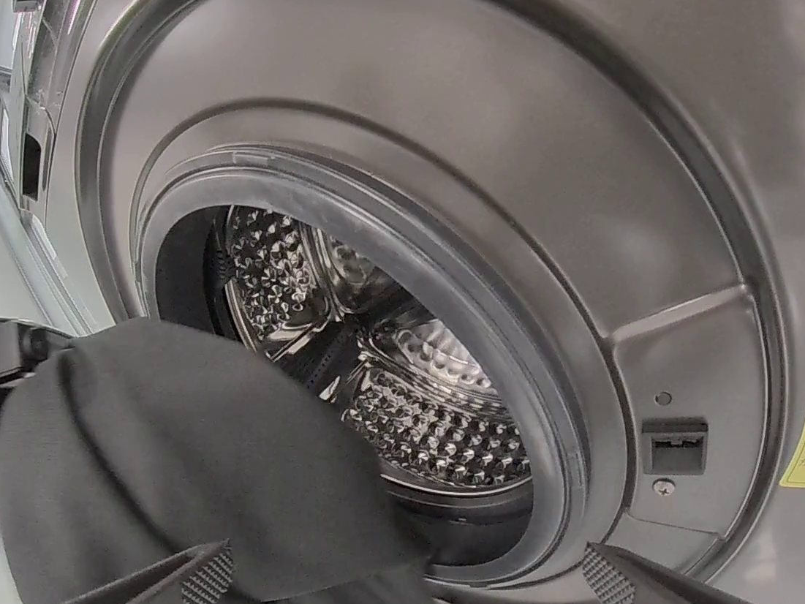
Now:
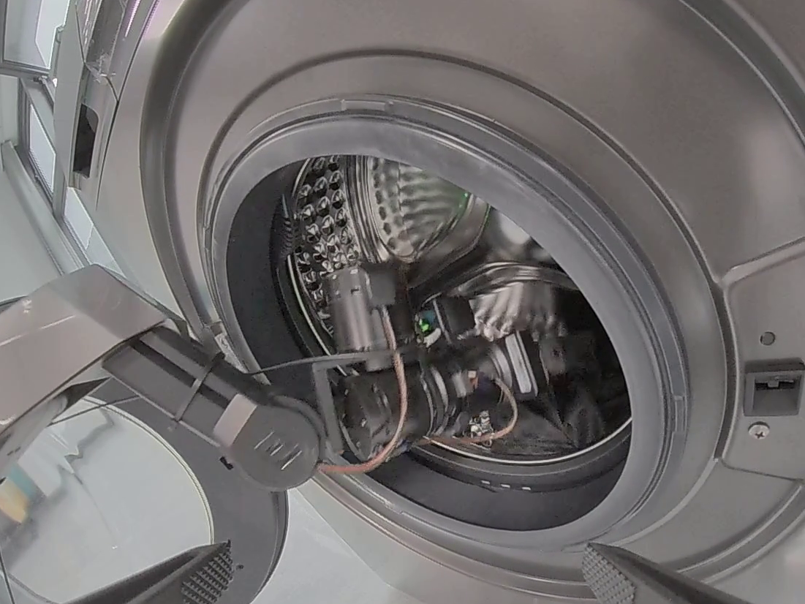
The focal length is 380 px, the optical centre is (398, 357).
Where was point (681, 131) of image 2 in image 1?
[556, 185]
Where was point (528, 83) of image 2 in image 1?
[402, 137]
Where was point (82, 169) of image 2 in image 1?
[30, 192]
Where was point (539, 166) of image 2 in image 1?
[414, 223]
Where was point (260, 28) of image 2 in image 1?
[168, 74]
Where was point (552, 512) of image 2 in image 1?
[476, 547]
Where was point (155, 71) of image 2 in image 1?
[84, 106]
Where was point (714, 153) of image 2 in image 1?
[594, 209]
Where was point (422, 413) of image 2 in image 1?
moved
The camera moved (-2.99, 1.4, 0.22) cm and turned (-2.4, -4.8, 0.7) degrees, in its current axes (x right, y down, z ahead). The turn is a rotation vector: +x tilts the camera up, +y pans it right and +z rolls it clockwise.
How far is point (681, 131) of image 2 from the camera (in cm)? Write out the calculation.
Match in image 1: (556, 185)
Lens distortion: too large to triangulate
Estimated depth: about 7.7 cm
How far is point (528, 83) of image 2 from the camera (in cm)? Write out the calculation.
Match in image 1: (402, 137)
Lens distortion: too large to triangulate
Estimated depth: about 9.4 cm
